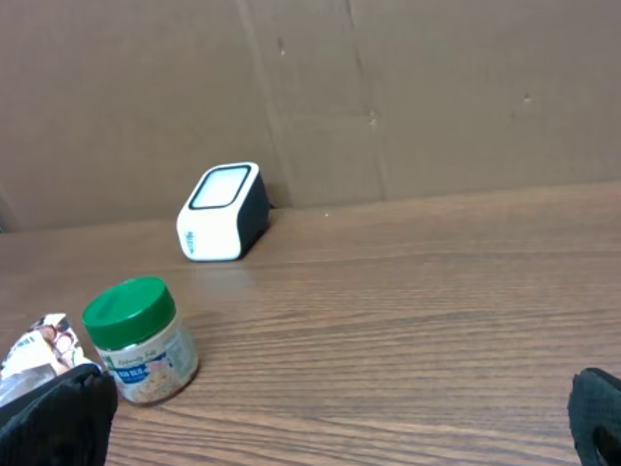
Longest visible extent of the green-lidded jar? In metres, please. Round it. Use a full sentence. Based on the photo, the length of the green-lidded jar is estimated at 0.10 m.
What width must the gripper clear to close on the white barcode scanner? In metres, please. Round it. Use a full sentence. A grasp on the white barcode scanner requires a jaw opening of about 0.12 m.
closer to camera: the white barcode scanner or the green-lidded jar? Use a full sentence. Between the green-lidded jar and the white barcode scanner, the nearer to the camera turns out to be the green-lidded jar.
